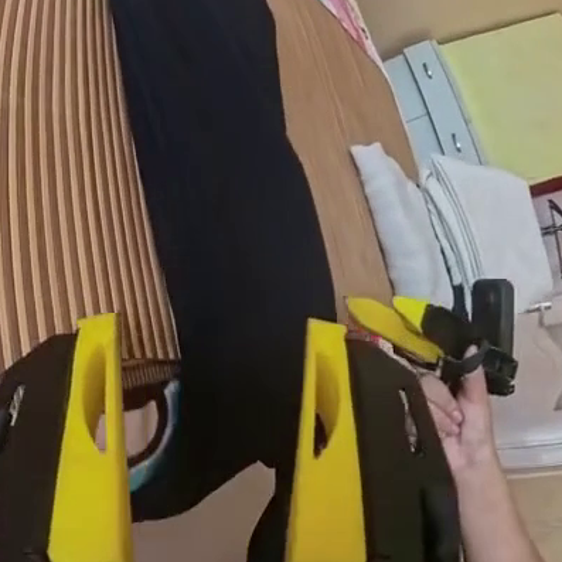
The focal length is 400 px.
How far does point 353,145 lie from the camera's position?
67.5 cm

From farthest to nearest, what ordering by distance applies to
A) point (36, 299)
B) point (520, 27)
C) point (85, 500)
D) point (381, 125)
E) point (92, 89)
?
point (520, 27) > point (381, 125) > point (92, 89) > point (36, 299) > point (85, 500)

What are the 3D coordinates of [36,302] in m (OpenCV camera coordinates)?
(-0.100, 0.007, 0.144)

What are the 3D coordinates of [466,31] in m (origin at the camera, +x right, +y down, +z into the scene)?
(1.108, -1.441, 1.981)

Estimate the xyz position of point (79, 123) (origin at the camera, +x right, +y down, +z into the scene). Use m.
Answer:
(-0.104, -0.087, 0.189)

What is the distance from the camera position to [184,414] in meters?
0.205

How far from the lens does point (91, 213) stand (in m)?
0.182

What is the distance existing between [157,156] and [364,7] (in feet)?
6.816

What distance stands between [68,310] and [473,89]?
96.25 inches

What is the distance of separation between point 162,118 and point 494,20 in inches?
99.64

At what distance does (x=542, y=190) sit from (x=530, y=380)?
1049 mm

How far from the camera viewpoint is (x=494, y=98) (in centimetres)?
195.3

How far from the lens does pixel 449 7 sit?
70.87 inches

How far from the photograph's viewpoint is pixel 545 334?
2.038 meters

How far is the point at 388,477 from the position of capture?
0.246ft

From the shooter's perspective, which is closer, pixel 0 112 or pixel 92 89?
pixel 0 112

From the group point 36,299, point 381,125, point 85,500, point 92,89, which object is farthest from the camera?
point 381,125

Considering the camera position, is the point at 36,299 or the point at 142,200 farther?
the point at 142,200

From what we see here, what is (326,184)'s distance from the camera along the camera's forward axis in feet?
1.664

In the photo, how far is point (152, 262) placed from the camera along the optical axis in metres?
0.213

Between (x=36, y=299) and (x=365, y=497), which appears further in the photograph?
(x=36, y=299)

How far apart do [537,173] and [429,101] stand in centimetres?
66.8

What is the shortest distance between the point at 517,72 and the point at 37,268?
2.537m
